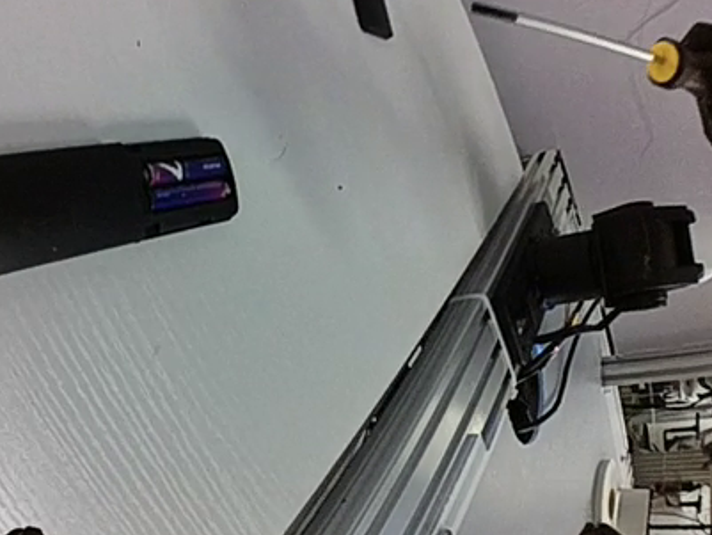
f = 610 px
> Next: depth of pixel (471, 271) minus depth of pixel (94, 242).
about 28.8 cm
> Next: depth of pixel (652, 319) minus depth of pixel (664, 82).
about 53.6 cm
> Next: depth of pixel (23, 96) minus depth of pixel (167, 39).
about -6.1 cm
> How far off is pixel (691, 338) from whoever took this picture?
about 70.1 cm
